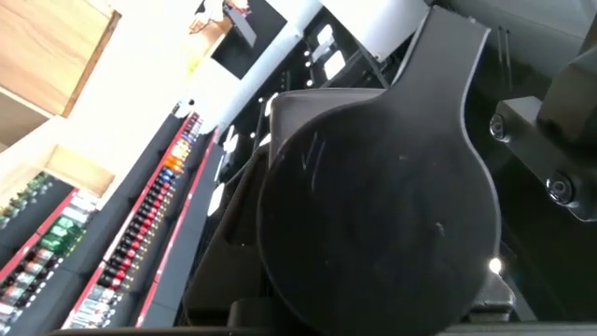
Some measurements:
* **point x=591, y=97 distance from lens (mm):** 153
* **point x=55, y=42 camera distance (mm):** 633
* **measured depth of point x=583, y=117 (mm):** 158
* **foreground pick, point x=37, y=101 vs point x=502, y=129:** point x=502, y=129
